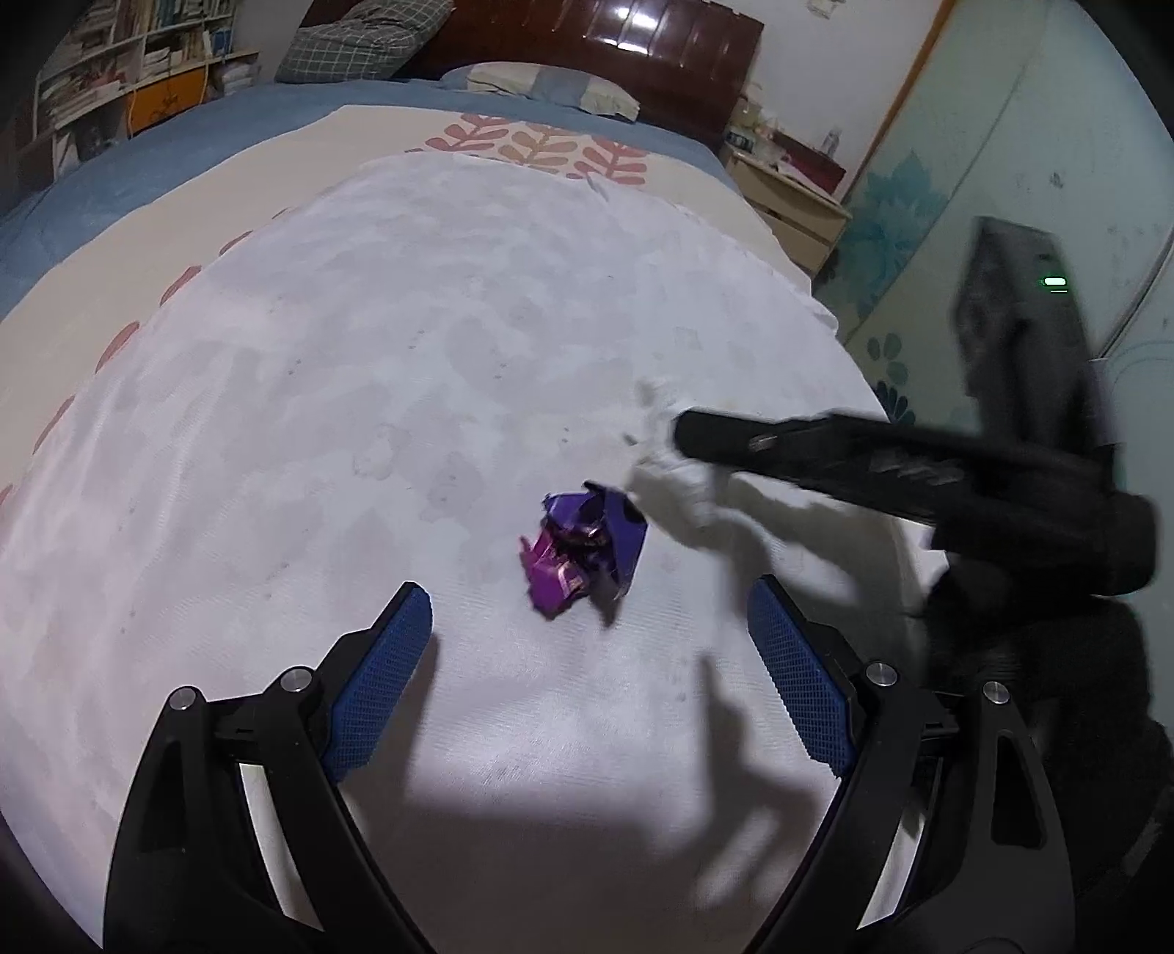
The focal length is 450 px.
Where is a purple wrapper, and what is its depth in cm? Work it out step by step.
Pixel: (582, 553)
Edges: (523, 564), (647, 526)
Apparent size = √((647 - 523)² + (564 - 526)²) = 130 px
Actual size ≈ 4.4 cm
Distance from the camera = focal length × actual size / apparent size = 450 × 4.4 / 130 = 15.2 cm
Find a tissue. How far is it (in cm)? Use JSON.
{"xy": [672, 478], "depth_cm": 18.9}
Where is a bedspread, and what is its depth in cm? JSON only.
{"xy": [543, 147], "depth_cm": 56.5}
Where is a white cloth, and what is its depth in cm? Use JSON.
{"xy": [366, 366], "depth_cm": 20.5}
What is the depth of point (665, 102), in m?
1.173
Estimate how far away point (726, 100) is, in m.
1.155
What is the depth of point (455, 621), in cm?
13.7
